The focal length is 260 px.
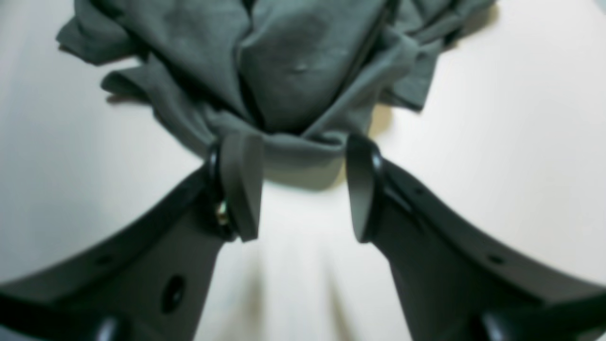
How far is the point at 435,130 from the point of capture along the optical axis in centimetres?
21.5

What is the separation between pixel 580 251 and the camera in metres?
0.186

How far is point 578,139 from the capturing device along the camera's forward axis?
0.208 m

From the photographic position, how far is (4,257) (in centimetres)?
20.0

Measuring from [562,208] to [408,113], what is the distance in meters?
0.136

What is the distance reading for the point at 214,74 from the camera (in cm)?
18.0

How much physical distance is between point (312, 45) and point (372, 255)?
147 mm

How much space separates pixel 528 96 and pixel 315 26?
200mm

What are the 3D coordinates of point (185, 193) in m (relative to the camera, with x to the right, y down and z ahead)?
(-0.036, 0.007, 0.079)

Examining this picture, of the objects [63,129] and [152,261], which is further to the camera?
[63,129]

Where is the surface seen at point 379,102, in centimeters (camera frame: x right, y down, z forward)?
(6.5, -5.9, 22.3)

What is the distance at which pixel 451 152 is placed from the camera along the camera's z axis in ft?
0.687

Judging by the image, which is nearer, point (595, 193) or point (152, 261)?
point (152, 261)

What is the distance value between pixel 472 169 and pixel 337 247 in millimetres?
125

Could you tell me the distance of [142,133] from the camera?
21.7 centimetres

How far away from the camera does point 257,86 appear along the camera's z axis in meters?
0.155

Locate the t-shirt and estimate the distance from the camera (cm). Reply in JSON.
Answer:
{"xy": [293, 71], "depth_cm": 15.1}
